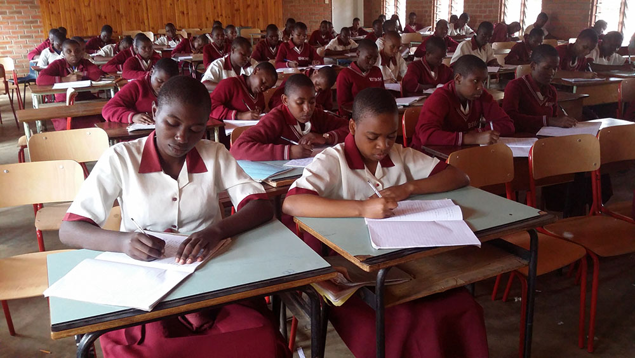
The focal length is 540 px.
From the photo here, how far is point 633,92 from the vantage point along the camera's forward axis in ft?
13.9

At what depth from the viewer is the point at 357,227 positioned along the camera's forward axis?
1566 millimetres

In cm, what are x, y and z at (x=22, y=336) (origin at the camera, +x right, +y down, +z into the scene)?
(-124, 66, 227)

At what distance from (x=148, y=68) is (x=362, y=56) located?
2.53 metres

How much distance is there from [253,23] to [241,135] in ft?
37.4

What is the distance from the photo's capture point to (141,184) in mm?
1557

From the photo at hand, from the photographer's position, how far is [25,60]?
1038cm

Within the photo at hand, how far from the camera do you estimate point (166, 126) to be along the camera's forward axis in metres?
1.54

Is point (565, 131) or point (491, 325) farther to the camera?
point (565, 131)

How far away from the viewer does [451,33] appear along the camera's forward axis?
35.3ft

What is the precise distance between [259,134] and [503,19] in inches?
372

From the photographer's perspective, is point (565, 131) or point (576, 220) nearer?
point (576, 220)

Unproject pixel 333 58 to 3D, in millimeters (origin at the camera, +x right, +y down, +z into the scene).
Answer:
(233, -1725, 7727)

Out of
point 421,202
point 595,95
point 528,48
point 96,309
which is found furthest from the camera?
point 528,48

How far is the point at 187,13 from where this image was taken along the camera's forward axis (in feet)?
41.0

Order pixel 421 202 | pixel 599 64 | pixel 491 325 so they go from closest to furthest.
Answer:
pixel 421 202, pixel 491 325, pixel 599 64

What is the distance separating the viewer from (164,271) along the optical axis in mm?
1265

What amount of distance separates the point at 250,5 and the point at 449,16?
15.7 ft

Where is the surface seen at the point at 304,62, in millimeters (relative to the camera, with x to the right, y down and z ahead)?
(-172, -1537, 7109)

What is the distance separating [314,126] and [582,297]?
1.49 m

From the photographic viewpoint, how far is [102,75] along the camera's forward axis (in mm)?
5699

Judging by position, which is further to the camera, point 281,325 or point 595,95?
point 595,95

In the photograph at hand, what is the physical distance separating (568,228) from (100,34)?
11261mm
